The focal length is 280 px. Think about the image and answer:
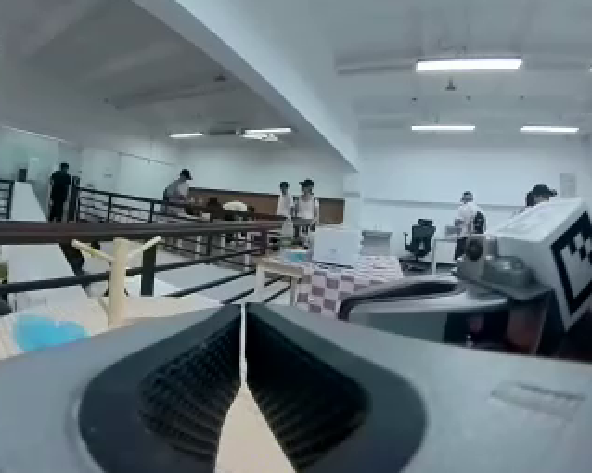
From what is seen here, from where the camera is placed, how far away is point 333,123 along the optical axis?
423.2 centimetres

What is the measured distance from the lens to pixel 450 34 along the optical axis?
10.129 ft

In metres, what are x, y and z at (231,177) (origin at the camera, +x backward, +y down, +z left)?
(-6.486, -1.402, 1.548)

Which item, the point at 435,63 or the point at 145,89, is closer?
the point at 435,63

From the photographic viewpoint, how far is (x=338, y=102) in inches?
181.52

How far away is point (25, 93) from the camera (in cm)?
366.8

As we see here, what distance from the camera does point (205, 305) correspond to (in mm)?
1042

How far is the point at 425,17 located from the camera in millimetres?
2800

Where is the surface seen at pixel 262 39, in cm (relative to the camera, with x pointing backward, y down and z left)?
(-190.9, -159.3, 23.1)

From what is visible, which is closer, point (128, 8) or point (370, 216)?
point (128, 8)

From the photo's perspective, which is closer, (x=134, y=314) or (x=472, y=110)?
(x=134, y=314)

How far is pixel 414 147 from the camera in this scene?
20.855 feet

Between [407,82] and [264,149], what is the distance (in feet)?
11.562

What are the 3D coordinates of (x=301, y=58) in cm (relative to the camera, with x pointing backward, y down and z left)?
(-279.6, -201.5, -12.2)

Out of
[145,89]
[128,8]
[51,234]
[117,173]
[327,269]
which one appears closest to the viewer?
[51,234]

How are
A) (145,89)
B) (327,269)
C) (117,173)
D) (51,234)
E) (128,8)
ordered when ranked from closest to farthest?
1. (51,234)
2. (327,269)
3. (128,8)
4. (145,89)
5. (117,173)

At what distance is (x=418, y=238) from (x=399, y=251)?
608 millimetres

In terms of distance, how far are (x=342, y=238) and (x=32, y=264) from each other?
467.6cm

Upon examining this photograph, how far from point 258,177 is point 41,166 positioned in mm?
5293

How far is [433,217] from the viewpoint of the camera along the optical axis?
6457 mm

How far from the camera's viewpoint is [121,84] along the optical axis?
484.0cm

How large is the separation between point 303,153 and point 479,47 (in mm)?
4251

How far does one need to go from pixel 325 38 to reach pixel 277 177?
11.737 feet
